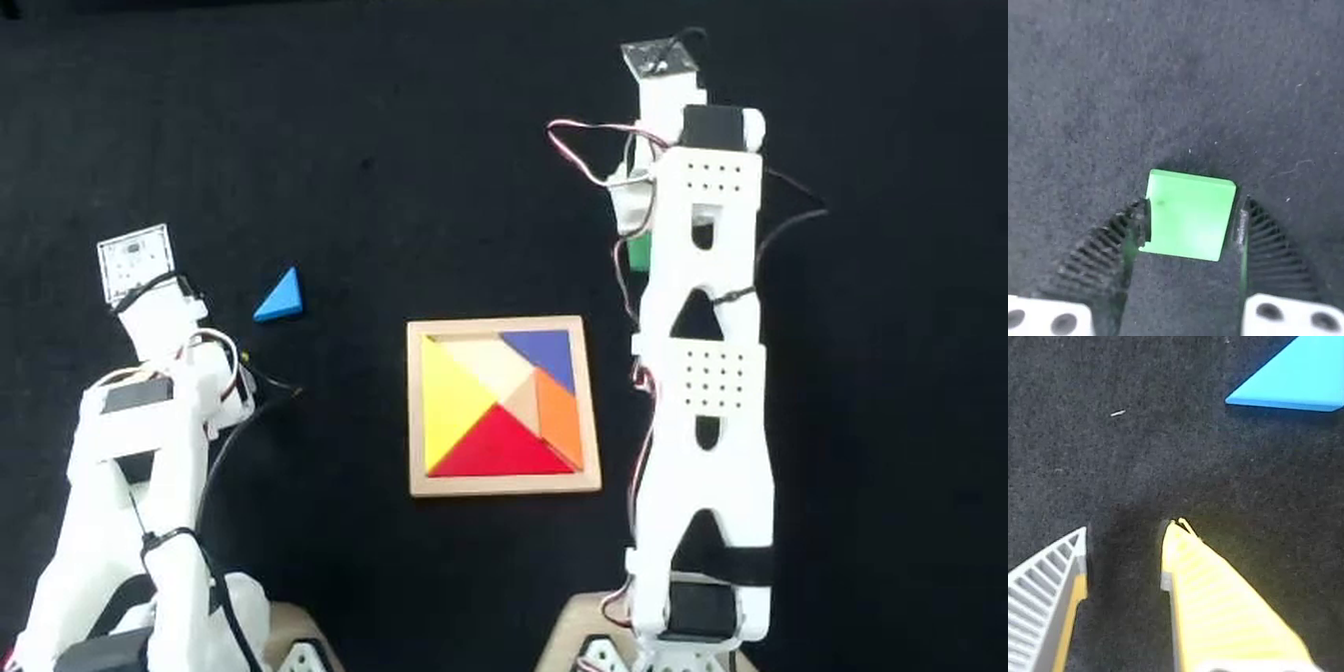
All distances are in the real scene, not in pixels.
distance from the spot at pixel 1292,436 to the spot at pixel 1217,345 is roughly 3.6 cm
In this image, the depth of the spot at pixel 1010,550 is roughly 12.9 cm.
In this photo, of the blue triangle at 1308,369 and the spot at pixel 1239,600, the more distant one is the blue triangle at 1308,369.
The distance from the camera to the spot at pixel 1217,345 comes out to 13.5 cm.
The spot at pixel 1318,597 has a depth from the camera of 14.7 cm.
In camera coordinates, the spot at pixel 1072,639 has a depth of 13.4 cm.
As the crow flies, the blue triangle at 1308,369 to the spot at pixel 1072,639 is 10.7 cm.
